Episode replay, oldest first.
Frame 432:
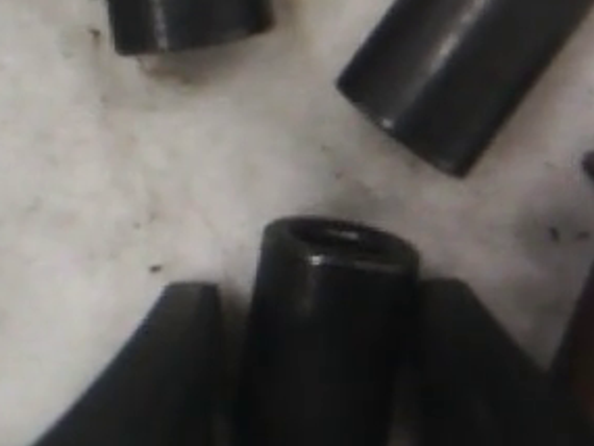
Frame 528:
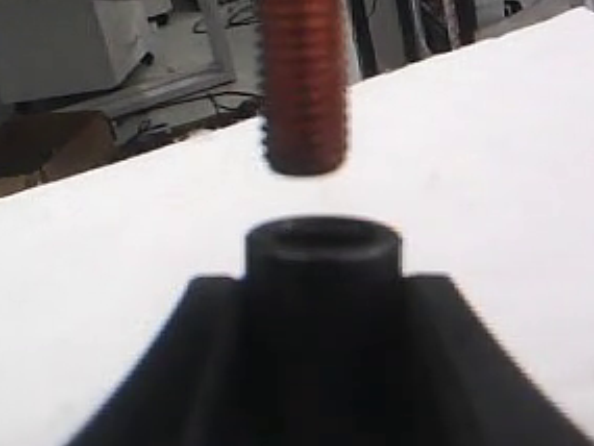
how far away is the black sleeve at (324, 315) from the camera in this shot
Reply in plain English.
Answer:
Its depth is about 10.7 cm.
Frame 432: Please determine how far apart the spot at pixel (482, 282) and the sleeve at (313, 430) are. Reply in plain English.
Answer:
Somewhere around 2.8 cm.
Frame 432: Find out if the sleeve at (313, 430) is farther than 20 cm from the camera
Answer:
no
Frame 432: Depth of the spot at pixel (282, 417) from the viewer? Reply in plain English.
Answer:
I'd estimate 11.1 cm.
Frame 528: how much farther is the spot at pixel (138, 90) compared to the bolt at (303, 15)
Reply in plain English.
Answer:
About 291.3 cm further away.
